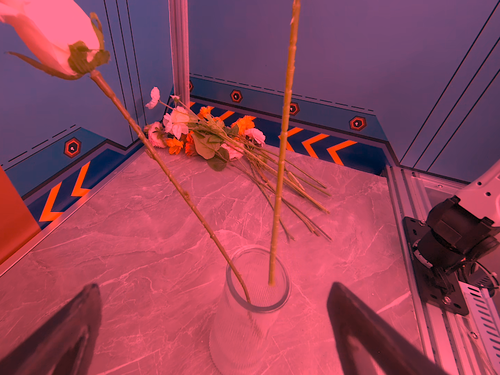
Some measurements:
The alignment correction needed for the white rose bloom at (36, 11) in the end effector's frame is 3.5 in left and 3.9 in up.
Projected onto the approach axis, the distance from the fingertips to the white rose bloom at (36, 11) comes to 3.1 in.
